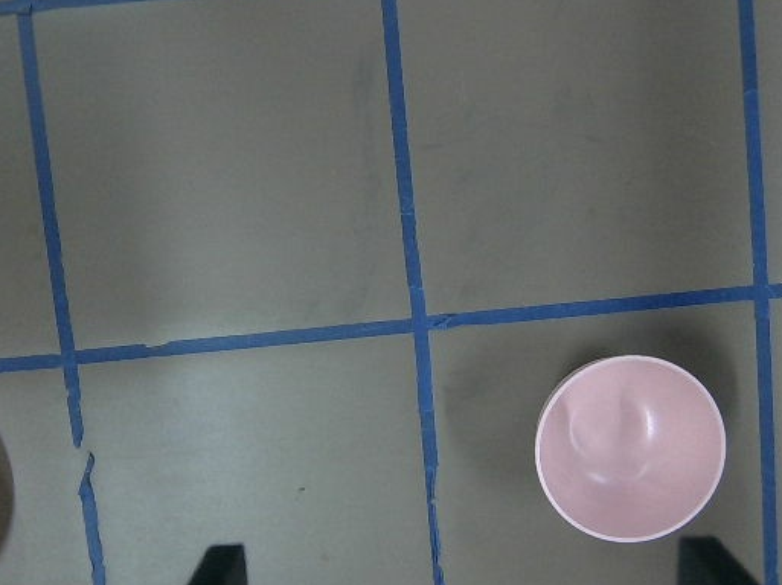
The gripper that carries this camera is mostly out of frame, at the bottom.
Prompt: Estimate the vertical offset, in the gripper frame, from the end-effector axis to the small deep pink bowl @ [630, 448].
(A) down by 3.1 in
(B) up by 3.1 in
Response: A

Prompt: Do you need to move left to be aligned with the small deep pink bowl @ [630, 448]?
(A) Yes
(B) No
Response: B

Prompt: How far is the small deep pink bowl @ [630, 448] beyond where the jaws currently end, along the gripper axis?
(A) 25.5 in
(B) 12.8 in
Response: B

